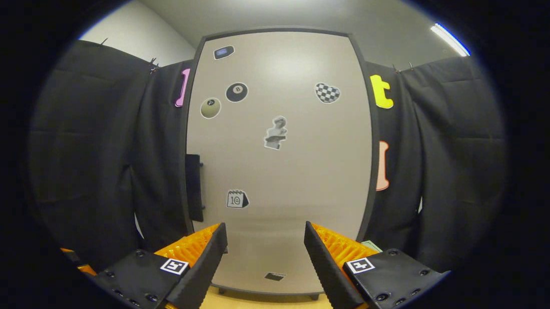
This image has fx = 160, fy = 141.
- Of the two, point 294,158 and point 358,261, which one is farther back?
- point 294,158
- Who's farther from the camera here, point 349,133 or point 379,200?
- point 379,200
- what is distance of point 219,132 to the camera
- 28.1cm
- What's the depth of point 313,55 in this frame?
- 26.4cm
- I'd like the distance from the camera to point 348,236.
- 26.4cm
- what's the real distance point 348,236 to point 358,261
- 25.9cm
